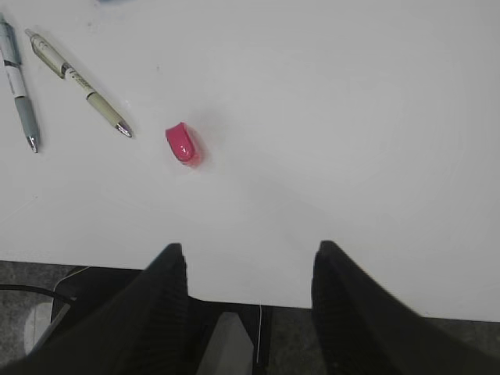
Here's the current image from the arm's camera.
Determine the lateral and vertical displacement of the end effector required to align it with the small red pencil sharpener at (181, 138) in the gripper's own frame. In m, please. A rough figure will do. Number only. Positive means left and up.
[0.05, -0.04]

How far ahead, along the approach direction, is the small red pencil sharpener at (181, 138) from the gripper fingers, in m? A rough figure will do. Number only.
0.22

